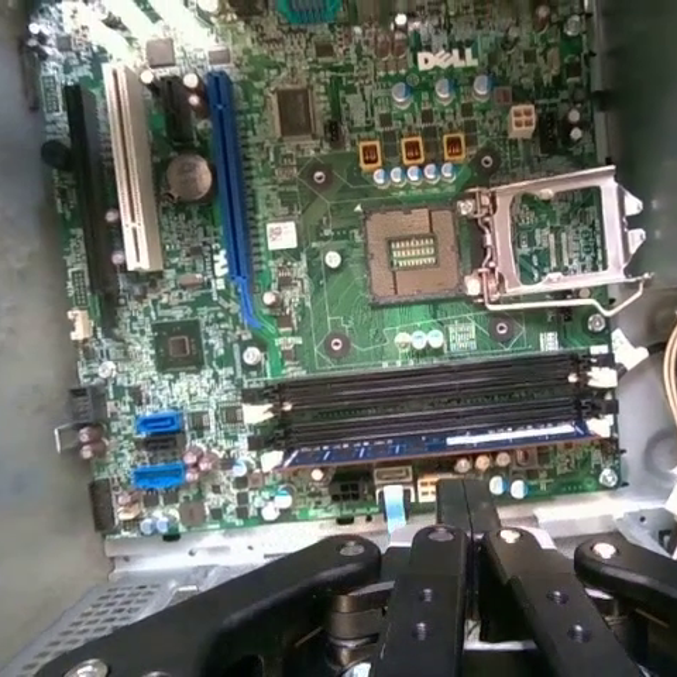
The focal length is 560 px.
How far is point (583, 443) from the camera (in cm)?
25.7
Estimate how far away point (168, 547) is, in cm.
26.6
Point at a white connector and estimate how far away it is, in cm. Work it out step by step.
Location: (131, 151)
Endpoints: (121, 65), (145, 269)
Span in the image = sqrt((145 - 121)^2 + (269 - 65)^2) = 205 px
Physical span ≈ 8.6 cm
Depth = focal length * physical span / span in the image = 560 * 8.6 / 205 = 23.5 cm
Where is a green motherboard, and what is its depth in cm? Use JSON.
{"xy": [267, 162], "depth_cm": 24.7}
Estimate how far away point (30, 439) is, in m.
0.223
